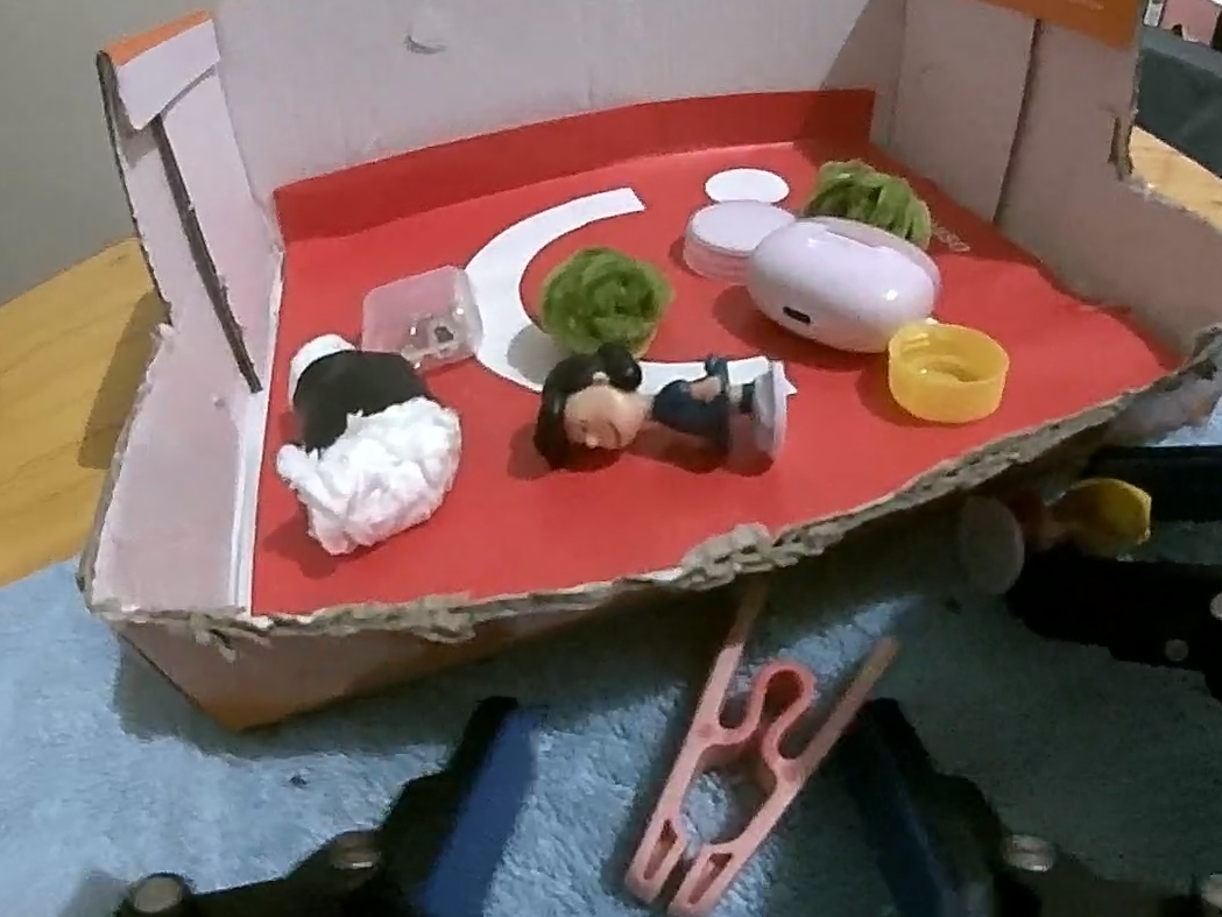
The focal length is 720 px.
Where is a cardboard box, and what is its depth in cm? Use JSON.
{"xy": [368, 84], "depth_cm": 20.3}
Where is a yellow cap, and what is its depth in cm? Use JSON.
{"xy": [944, 367], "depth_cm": 17.3}
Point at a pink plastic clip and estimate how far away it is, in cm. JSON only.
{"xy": [782, 762], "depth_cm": 11.0}
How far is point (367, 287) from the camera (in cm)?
21.5
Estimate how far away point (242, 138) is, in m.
0.19
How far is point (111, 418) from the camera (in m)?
0.19
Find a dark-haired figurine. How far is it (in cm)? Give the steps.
Location: (594, 404)
Edges: (539, 408), (787, 396)
Size in the image = sqrt((787 - 539)^2 + (408 - 396)^2) = 248 px
Actual size ≈ 5.1 cm
Depth = focal length * actual size / size in the image = 720 * 5.1 / 248 = 14.8 cm
